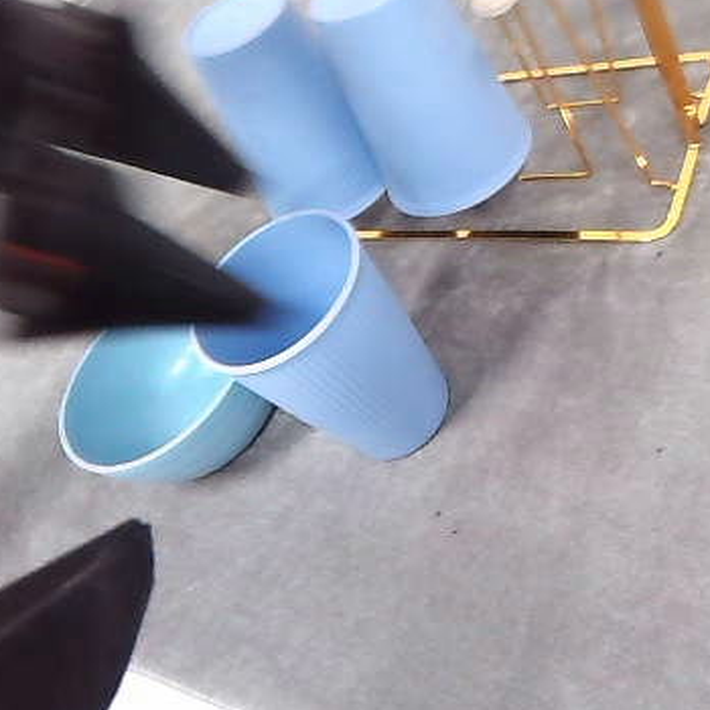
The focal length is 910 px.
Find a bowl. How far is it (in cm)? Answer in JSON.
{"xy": [151, 412], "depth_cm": 51.3}
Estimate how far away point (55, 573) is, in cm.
10.4
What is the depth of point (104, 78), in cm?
30.3
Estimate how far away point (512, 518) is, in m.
0.40
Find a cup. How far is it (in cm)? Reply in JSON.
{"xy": [443, 126], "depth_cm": 43.3}
